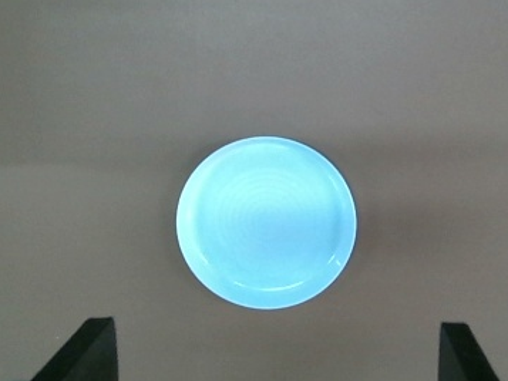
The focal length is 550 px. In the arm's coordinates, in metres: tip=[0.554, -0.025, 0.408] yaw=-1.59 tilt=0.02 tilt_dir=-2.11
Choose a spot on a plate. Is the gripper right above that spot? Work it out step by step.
Plate: at (266, 212)
Spot straight below the gripper: (299, 145)
Gap right in the image ≈ -0.036 m
Gap up in the image ≈ -0.072 m
Image right, in the arm's axes = (cos(yaw), sin(yaw)) = (cos(-1.59), sin(-1.59)) = (-0.019, -1.000)
Image up, in the arm's axes = (-sin(yaw), cos(yaw)) = (1.000, -0.019)
Move = gap right · image right + gap up · image up = -0.036 · (-0.019, -1.000) + (-0.072) · (1.000, -0.019) = (-0.071, 0.037) m
New position = tip + move = (0.554, -0.025) + (-0.071, 0.037) = (0.483, 0.012) m
Length of the move = √((-0.071)² + 0.037²) = 0.080 m
Lined up (within 0.02 m)? 0.080 ≥ 0.02, so no
